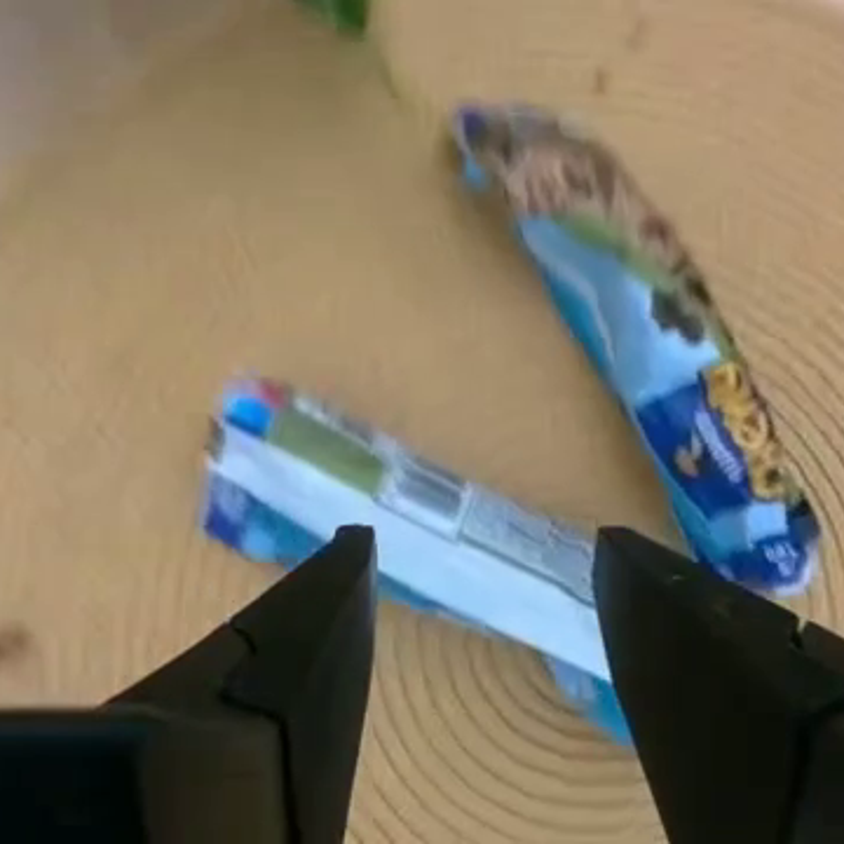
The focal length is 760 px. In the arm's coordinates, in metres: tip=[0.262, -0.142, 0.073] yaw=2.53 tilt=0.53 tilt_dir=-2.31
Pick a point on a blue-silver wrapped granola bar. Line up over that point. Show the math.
Blue-silver wrapped granola bar: pixel (434, 538)
Spot straight below the gripper: (444, 555)
Gap right in the picture ≈ -0.001 m
Gap up in the picture ≈ 0.004 m
Picture right, in the arm's axes = (cos(yaw), sin(yaw)) = (cos(2.53), sin(2.53)) = (-0.819, 0.574)
Picture up, in the arm's axes = (-sin(yaw), cos(yaw)) = (-0.574, -0.819)
Move = gap right × picture right + gap up × picture up = -0.001 × (-0.819, 0.574) + 0.004 × (-0.574, -0.819) = (-0.001, -0.004) m
Target = tip + move = (0.262, -0.142) + (-0.001, -0.004) = (0.261, -0.146) m
Length of the move = √((-0.001)² + (-0.004)²) = 0.004 m
Already lined up (within 0.02 m)? 0.004 < 0.02, so yes
